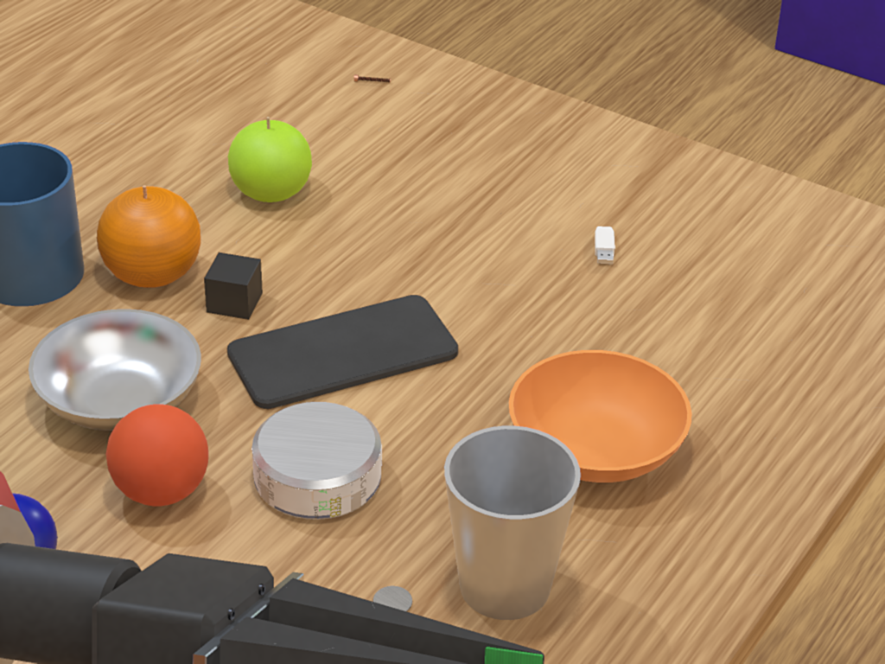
[INFO] the phone @ (x=340, y=351) to pixel (x=143, y=552) straight line: 0.7 ft
[INFO] distance the USB stick @ (x=604, y=245) to pixel (x=417, y=359): 0.7 ft
[INFO] shallower of the cup @ (x=503, y=545) and the bowl @ (x=604, y=411): the cup
